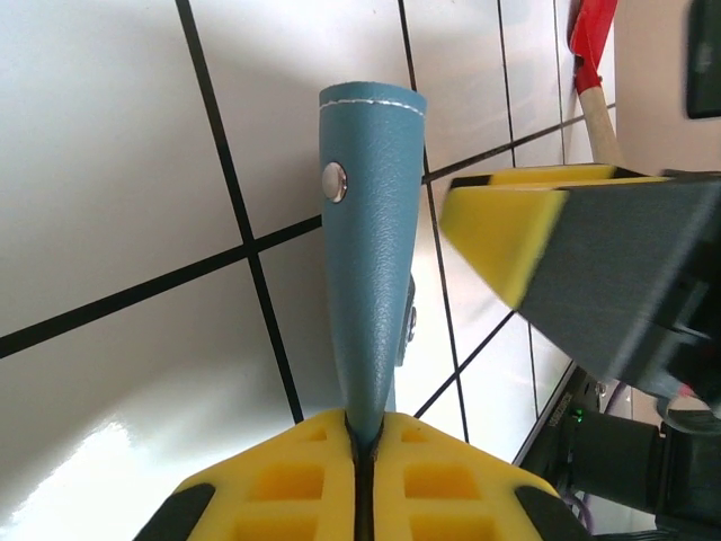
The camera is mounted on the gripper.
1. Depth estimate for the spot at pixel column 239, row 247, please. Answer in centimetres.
12.6
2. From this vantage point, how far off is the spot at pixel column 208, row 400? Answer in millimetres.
121
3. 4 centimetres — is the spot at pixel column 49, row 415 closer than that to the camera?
No.
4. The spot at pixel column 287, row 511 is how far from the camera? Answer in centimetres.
5.7
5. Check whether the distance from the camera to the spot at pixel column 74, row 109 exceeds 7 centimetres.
Yes.
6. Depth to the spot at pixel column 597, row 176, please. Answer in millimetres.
164
